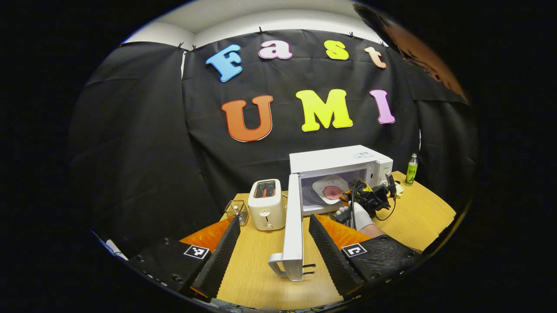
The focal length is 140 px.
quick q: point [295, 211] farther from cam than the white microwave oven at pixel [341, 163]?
no

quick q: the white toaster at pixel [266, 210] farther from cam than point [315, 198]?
no

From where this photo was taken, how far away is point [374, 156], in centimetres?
48.3 cm

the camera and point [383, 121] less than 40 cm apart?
no

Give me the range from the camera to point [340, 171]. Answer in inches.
18.2 in

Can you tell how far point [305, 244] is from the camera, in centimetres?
40.4 cm

